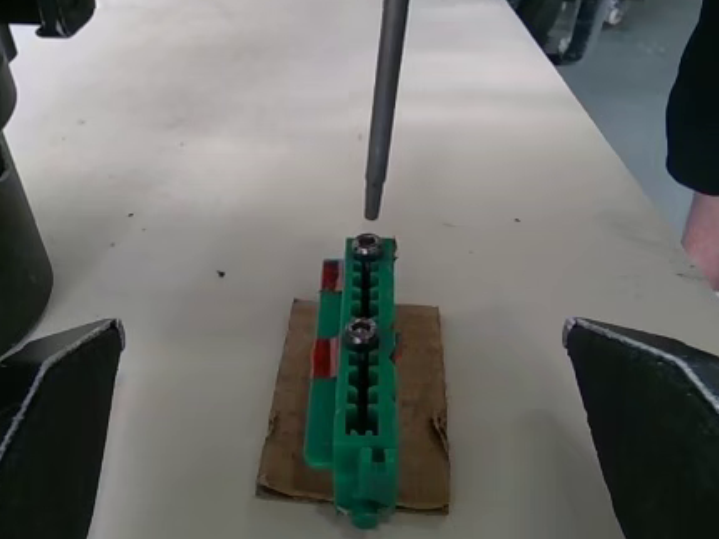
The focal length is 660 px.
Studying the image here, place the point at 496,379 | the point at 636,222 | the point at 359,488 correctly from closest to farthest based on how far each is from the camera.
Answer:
1. the point at 359,488
2. the point at 496,379
3. the point at 636,222

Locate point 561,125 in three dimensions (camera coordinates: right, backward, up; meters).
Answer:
(0.052, -0.178, 0.037)

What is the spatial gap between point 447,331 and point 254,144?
2.96 inches

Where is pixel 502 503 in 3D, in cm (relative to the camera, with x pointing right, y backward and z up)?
(2.0, -9.4, -3.3)

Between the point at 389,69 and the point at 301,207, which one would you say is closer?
the point at 389,69

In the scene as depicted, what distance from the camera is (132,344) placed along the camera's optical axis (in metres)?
0.11

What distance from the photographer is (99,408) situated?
0.288 feet

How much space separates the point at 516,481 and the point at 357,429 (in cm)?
2.6

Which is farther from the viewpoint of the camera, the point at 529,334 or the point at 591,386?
the point at 529,334

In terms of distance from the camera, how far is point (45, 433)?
70 mm

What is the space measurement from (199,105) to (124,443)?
0.11 meters

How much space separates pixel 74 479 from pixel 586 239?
109 millimetres

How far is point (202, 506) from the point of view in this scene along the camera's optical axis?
0.09 m

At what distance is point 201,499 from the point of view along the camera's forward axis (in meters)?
0.09

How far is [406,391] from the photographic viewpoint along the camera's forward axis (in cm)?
10.6

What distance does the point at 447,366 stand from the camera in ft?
0.37

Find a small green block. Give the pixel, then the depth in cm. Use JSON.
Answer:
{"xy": [362, 382], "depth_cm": 9.7}

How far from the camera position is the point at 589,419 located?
0.10 metres
